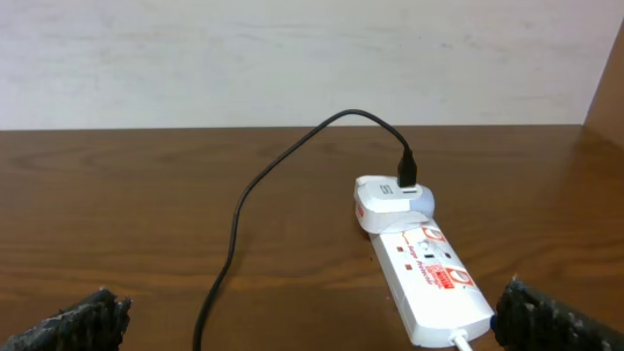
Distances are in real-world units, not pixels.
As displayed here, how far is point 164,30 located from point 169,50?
1.07 inches

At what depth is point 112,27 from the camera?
0.519 metres

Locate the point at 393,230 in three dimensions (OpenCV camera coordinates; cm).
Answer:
(7.3, 5.0, 34.0)

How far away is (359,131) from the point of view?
2.014 ft

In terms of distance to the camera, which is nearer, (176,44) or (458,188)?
(458,188)

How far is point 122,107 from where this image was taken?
57.4 cm

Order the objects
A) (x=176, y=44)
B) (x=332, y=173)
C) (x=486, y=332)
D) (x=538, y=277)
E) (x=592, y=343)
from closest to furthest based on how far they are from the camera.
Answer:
(x=592, y=343) < (x=486, y=332) < (x=538, y=277) < (x=332, y=173) < (x=176, y=44)

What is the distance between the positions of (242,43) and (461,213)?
1.247 feet

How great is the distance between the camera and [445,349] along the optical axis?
27.1 cm

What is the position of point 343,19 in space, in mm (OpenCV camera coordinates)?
(45, -227, 555)

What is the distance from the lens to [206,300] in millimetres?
300

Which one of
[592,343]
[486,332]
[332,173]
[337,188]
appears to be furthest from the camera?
[332,173]

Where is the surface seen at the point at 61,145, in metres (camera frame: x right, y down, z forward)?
(-0.365, -0.043, 0.532)

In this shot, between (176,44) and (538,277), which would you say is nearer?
(538,277)

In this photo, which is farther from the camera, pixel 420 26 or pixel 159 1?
pixel 420 26

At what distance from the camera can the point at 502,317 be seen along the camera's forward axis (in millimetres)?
91

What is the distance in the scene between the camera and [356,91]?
61.1 centimetres

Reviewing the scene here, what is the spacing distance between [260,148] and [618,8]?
0.587 metres

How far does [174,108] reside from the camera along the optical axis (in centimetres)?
58.6

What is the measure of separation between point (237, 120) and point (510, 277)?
44.1 centimetres

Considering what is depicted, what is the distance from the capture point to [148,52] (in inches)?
21.34

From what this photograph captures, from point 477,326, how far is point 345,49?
0.433m

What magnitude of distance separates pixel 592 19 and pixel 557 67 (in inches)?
3.12
